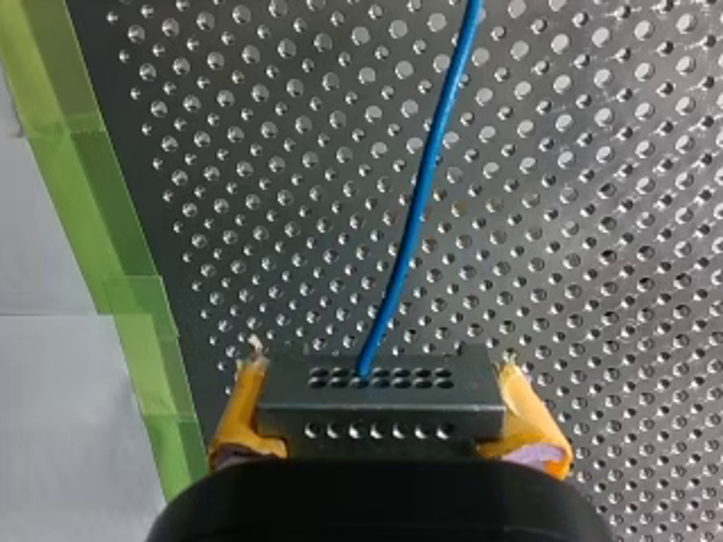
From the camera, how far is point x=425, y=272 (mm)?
410 millimeters
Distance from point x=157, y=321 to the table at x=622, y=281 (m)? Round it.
0.29 meters
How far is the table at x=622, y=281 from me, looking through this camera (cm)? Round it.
40 centimeters
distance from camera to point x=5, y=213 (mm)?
432 millimeters
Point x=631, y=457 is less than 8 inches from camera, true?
no
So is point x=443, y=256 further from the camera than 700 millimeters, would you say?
no
